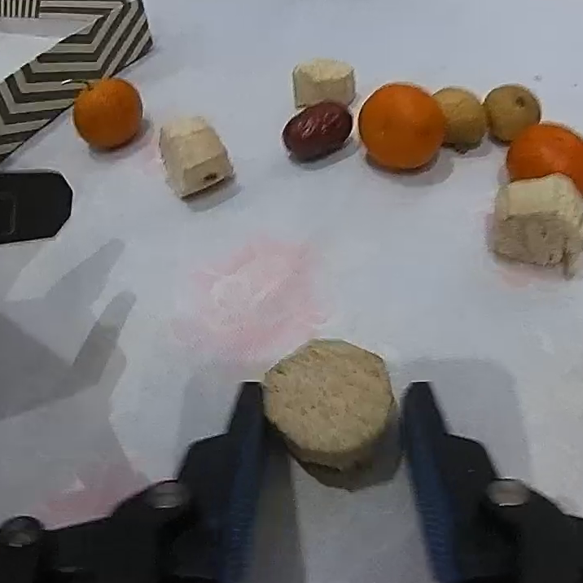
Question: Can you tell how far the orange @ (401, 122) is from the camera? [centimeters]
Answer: 16.7 cm

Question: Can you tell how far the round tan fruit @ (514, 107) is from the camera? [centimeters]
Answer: 18.0 cm

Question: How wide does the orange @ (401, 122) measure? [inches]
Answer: 1.2 in

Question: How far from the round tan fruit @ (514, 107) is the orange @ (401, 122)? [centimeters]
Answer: 5.1 cm

